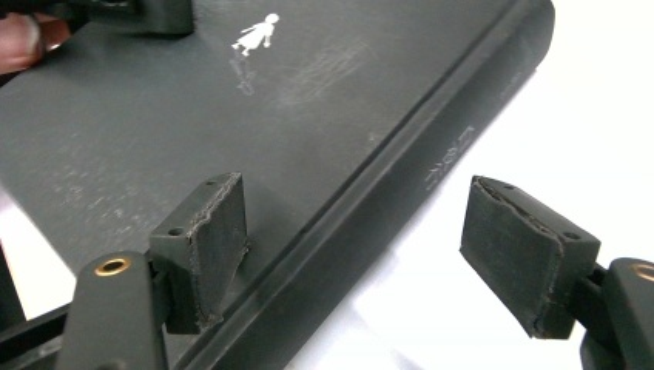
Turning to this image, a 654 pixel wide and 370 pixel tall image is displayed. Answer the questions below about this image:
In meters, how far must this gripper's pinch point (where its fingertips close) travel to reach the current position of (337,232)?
0.013

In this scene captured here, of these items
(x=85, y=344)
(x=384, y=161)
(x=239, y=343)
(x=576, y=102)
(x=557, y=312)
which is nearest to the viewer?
(x=85, y=344)

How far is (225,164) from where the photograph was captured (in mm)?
135

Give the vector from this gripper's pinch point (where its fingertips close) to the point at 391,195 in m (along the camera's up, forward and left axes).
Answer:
(0.003, 0.018, -0.016)

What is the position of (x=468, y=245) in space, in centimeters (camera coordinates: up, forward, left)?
(-1.7, 9.4, -4.0)

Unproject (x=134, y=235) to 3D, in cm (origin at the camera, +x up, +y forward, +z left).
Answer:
(-1.9, 12.8, 7.3)

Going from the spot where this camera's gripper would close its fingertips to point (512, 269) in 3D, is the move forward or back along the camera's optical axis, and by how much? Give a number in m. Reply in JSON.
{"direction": "back", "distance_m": 0.034}

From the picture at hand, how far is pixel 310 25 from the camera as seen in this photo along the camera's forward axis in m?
0.169

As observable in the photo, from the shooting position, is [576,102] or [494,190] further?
[576,102]

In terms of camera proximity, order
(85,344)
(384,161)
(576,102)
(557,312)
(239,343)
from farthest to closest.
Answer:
(576,102) → (384,161) → (239,343) → (557,312) → (85,344)

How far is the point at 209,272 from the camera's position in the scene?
0.074 metres

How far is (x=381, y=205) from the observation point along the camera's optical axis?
0.129 m

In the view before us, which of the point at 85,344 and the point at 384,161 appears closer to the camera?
the point at 85,344

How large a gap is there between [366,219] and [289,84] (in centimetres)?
7.4

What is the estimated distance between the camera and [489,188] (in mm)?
87

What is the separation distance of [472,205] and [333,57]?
0.099 m

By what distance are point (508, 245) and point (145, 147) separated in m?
0.156

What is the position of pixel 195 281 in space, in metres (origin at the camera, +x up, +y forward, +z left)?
(-0.020, 0.068, 0.027)

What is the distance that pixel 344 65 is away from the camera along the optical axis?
0.152 m

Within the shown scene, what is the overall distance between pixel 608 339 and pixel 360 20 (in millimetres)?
153

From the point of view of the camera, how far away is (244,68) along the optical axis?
6.59 inches

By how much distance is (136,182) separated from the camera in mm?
149

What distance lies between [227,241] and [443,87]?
4.12 inches

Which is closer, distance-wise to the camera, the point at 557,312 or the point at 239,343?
the point at 557,312

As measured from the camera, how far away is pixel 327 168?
0.131m

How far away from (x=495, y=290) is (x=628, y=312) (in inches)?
1.23

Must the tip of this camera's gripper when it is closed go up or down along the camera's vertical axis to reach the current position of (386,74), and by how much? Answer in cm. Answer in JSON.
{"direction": "up", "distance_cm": 5.4}
